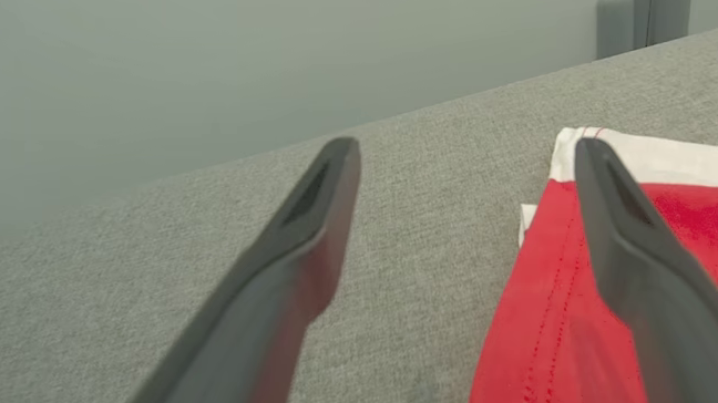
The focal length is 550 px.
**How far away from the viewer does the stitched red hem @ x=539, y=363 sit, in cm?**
about 15.0 centimeters

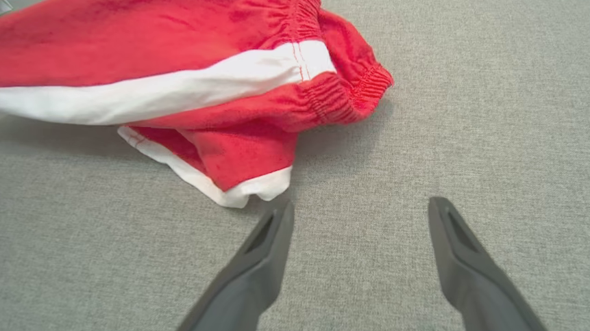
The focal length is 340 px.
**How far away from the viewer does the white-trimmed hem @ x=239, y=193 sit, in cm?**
about 18.2 centimeters

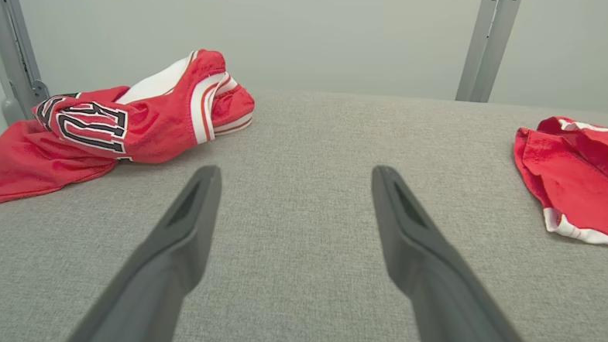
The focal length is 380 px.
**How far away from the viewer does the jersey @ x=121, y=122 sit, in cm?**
about 33.0 centimeters

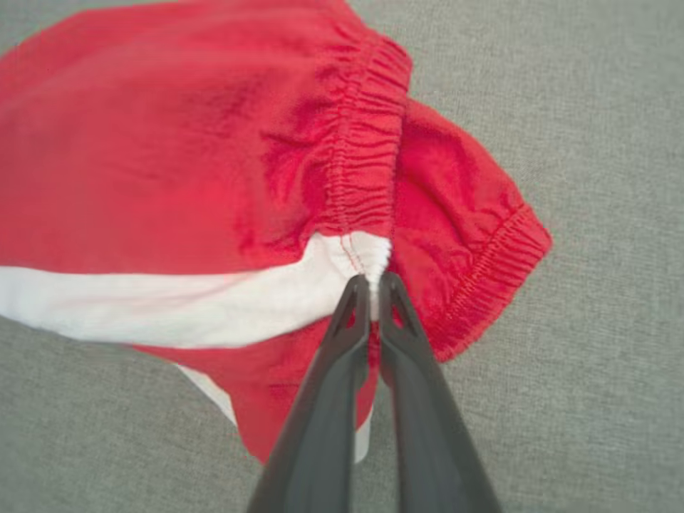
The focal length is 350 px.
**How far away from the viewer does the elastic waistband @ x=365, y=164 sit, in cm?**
about 11.3 centimeters

